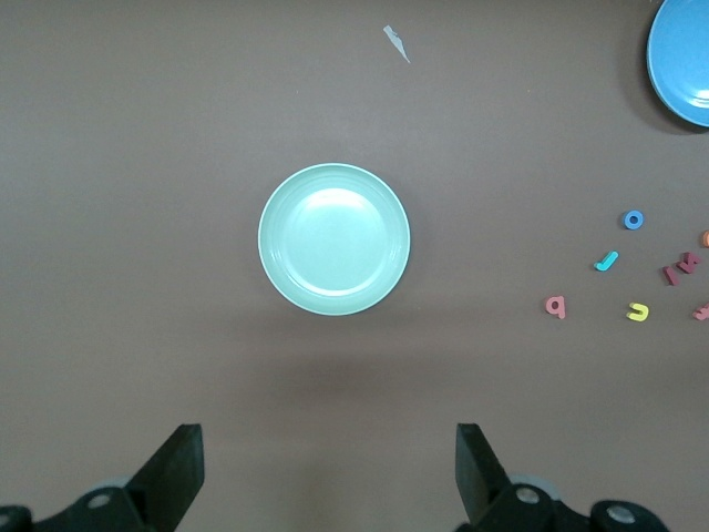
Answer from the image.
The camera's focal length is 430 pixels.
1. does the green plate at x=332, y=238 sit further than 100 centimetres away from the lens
No
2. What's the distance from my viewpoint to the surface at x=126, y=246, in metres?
0.585 metres
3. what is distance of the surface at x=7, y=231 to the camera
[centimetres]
58.2 centimetres
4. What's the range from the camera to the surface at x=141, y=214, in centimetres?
57.9 centimetres
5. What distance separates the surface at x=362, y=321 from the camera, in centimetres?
59.9 centimetres
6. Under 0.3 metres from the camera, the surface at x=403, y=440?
No
